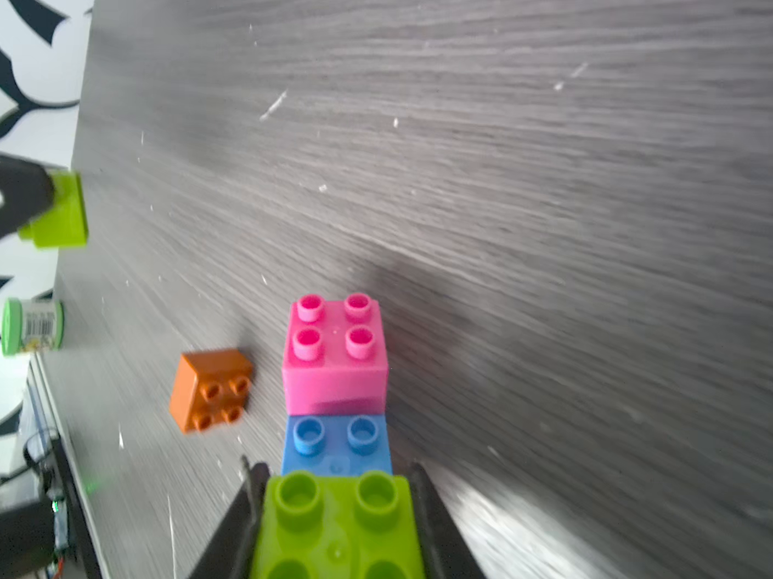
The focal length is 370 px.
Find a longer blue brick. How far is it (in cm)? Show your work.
Pixel: (329, 444)
Edge pixels: (285, 445), (388, 445)
Size in pixels = 388 − 285 = 103 px
Actual size ≈ 2.9 cm
Distance from the camera = focal length × actual size ÷ size in pixels = 370 × 2.9 ÷ 103 = 10.4 cm
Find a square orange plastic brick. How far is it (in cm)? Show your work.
Pixel: (212, 381)
Edge pixels: (172, 394), (250, 386)
Size in pixels = √((250 − 172)² + (394 − 386)²) = 78 px
Actual size ≈ 3.8 cm
Distance from the camera = focal length × actual size ÷ size in pixels = 370 × 3.8 ÷ 78 = 18.0 cm
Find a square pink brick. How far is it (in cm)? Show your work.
Pixel: (337, 367)
Edge pixels: (284, 355), (386, 354)
Size in pixels = √((386 − 284)² + (355 − 354)²) = 102 px
Actual size ≈ 3.0 cm
Distance from the camera = focal length × actual size ÷ size in pixels = 370 × 3.0 ÷ 102 = 10.9 cm
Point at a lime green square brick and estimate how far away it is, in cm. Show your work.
Pixel: (337, 545)
Edge pixels: (259, 533), (416, 533)
Size in pixels = 416 − 259 = 157 px
Actual size ≈ 2.9 cm
Distance from the camera = focal length × actual size ÷ size in pixels = 370 × 2.9 ÷ 157 = 6.8 cm
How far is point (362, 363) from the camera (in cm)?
10.4
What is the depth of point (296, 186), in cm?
18.2
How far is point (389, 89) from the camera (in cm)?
14.7
